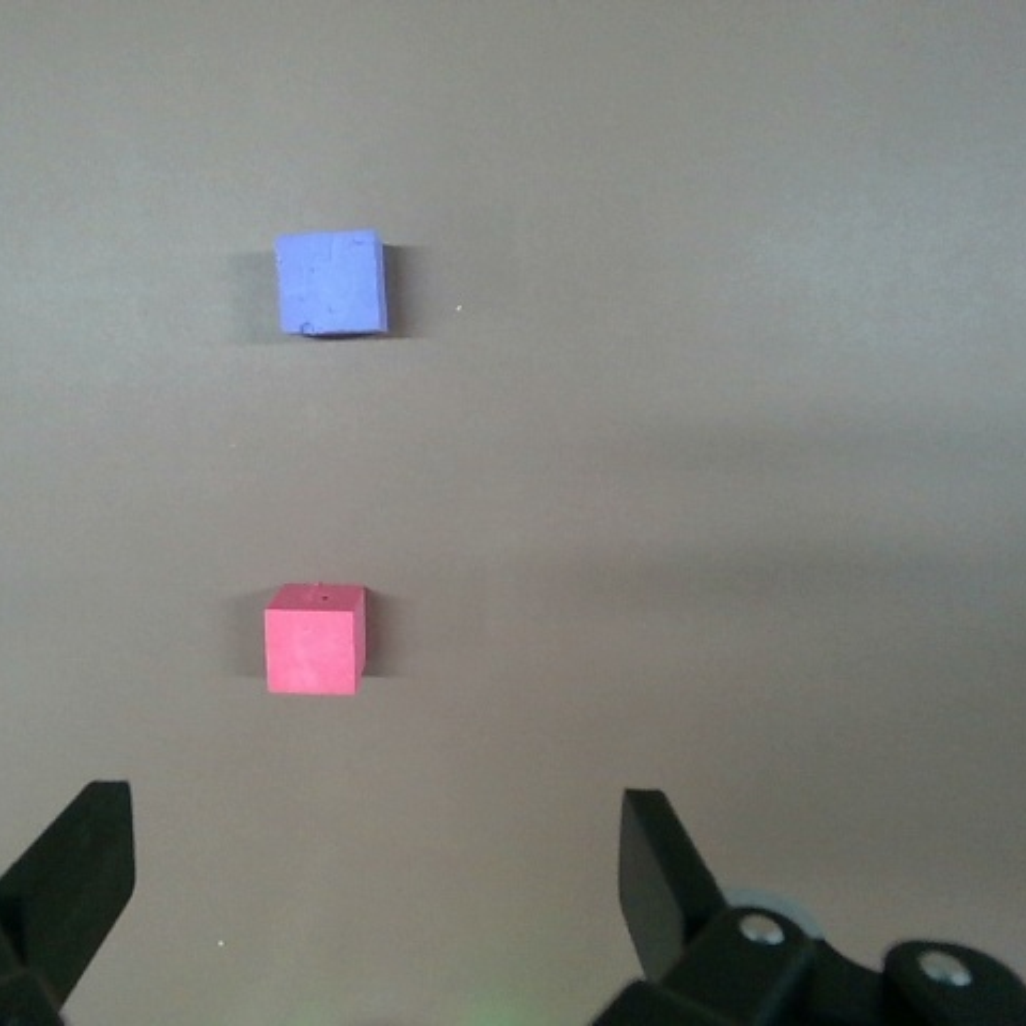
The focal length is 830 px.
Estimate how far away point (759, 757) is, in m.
0.615
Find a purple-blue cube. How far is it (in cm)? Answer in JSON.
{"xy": [332, 285], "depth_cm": 50.4}
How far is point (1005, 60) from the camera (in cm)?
51.6
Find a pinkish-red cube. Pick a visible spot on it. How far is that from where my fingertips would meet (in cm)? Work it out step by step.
Where the fingertips would meet: pixel (378, 835), depth ≈ 16.4 cm
Pinkish-red cube: pixel (315, 642), depth ≈ 55.0 cm
Forward = object depth − fingertip depth = 55.0 − 16.4 = 38.6 cm
Right of the fingertips ≈ -6.6 cm
Down from the fingertips ≈ 1.7 cm
Total distance = √(forward² + right² + down²) = √(38.6² + (-6.6)² + 1.7²) = 39.2 cm
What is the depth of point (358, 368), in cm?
57.0
